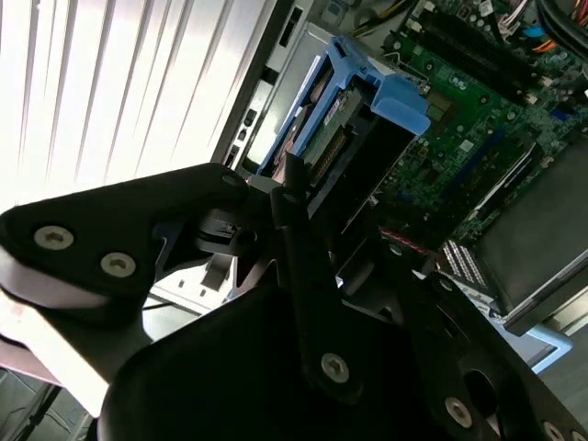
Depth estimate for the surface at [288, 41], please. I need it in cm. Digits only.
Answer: 25.5
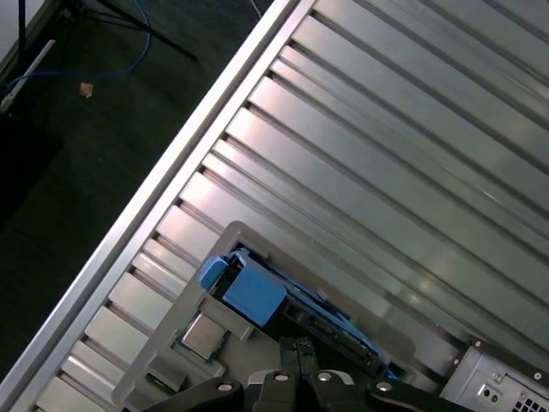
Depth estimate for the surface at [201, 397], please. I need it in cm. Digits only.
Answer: 9.9
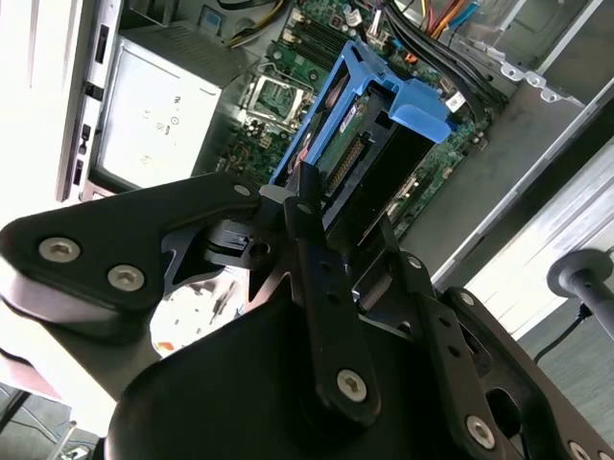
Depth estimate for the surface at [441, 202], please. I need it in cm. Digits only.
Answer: 43.9
